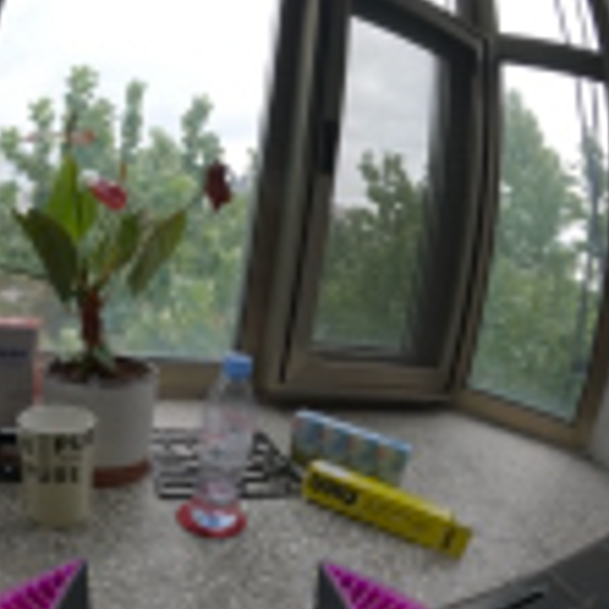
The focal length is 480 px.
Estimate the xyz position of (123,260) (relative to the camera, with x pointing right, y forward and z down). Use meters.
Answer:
(-0.261, 0.670, -0.071)

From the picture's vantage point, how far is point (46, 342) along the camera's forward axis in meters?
0.919

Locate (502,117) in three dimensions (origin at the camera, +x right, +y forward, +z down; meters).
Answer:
(0.610, 1.263, -0.571)

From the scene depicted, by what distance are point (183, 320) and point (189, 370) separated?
0.368 feet

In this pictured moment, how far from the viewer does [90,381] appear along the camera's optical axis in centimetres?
58.7

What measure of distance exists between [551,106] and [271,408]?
1190 millimetres

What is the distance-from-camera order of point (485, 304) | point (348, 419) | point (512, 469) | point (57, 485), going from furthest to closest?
1. point (485, 304)
2. point (348, 419)
3. point (512, 469)
4. point (57, 485)

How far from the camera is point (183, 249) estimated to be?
40.37 inches

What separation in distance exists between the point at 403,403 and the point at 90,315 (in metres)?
0.957

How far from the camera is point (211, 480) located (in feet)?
1.715

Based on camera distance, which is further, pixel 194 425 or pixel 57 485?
pixel 194 425

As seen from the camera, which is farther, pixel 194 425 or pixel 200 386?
pixel 200 386

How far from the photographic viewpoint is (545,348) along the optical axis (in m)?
1.254

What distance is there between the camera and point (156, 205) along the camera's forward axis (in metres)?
0.984

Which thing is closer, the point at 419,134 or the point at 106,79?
the point at 106,79

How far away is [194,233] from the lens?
1.032 meters

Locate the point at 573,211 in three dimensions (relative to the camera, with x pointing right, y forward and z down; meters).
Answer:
(0.774, 1.179, -0.293)

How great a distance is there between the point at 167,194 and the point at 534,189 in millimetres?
1009

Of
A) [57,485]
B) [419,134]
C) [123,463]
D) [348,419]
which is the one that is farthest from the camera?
[419,134]

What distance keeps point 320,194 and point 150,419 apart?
60.0 cm

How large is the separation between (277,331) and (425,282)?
0.476 meters

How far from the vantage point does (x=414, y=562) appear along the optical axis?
21.51 inches

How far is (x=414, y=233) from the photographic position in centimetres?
125.7
